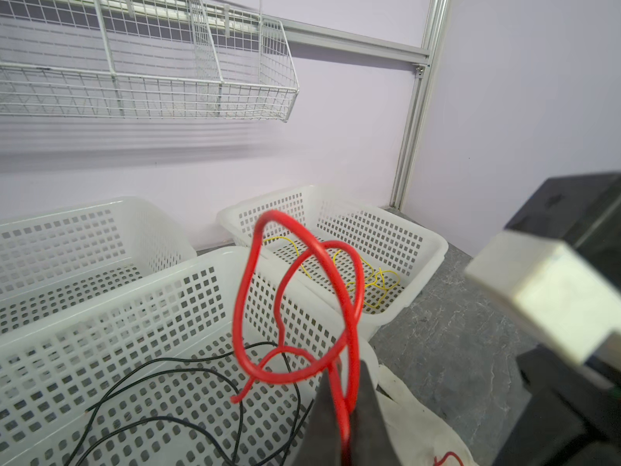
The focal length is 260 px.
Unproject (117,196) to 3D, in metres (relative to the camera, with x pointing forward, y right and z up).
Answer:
(0.503, -0.334, 0.061)

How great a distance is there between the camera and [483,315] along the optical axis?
441 mm

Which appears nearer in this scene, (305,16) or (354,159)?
(305,16)

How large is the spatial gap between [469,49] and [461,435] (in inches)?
27.83

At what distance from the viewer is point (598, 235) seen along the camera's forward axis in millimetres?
59

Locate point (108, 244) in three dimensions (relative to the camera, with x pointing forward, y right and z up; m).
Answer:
(0.503, -0.348, -0.018)

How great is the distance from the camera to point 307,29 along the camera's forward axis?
477 mm

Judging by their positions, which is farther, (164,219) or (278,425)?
(164,219)

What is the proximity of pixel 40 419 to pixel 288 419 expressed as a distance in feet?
0.76

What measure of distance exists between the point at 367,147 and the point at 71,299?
0.67m

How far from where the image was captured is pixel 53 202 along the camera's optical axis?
1.534 ft

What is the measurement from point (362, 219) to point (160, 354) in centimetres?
39.5

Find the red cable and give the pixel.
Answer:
(244, 290)

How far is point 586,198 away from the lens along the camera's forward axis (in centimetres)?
6.2

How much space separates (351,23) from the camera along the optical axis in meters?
0.53

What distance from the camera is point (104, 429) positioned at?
0.967 ft

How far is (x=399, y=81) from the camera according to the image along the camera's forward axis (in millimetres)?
657

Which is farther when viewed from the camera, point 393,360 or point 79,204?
point 79,204
